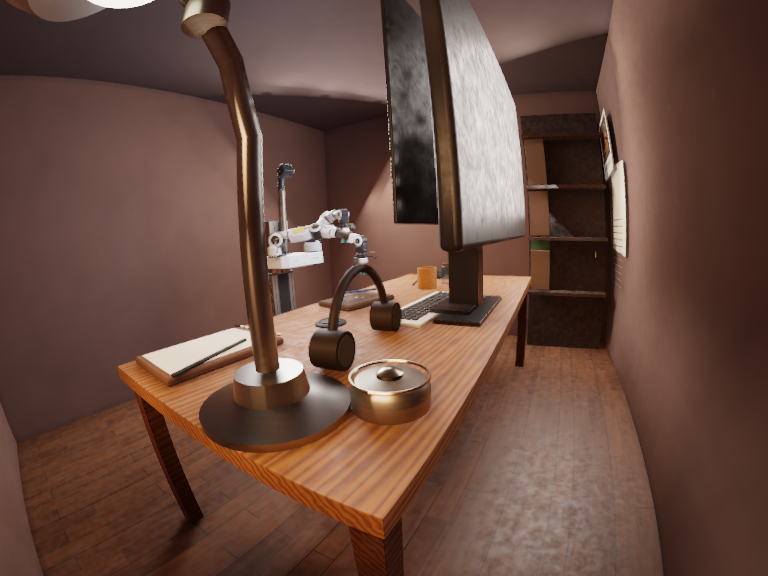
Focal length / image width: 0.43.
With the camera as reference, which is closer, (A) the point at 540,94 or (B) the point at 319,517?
(B) the point at 319,517

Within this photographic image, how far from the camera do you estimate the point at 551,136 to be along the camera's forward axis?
8.248ft

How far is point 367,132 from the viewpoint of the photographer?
383.8cm

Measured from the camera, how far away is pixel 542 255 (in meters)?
2.816

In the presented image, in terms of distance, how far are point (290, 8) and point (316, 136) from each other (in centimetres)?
257.6

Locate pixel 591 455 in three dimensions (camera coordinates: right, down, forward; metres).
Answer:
(1.074, 0.867, 1.340)

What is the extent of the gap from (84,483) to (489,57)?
2919 millimetres

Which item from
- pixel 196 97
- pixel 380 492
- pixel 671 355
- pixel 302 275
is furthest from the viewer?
pixel 302 275

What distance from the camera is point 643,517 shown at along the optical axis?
840mm

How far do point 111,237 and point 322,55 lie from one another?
216.1 cm

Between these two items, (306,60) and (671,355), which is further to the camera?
(306,60)

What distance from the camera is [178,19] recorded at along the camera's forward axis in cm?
128.2

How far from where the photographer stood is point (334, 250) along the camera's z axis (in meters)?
4.363

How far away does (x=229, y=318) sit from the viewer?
3.022 meters

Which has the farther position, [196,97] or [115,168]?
[196,97]

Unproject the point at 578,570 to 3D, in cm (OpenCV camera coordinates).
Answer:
(68.0, 98.7, 72.1)

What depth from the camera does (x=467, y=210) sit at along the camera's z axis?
716 millimetres

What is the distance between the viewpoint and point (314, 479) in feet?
1.539

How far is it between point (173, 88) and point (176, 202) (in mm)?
1048

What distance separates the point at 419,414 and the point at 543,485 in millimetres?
1082

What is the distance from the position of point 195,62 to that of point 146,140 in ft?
2.523

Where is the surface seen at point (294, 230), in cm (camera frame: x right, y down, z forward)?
(-56.8, -36.5, 204.3)

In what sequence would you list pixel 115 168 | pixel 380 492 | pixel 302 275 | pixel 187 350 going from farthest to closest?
pixel 302 275 > pixel 115 168 > pixel 187 350 > pixel 380 492
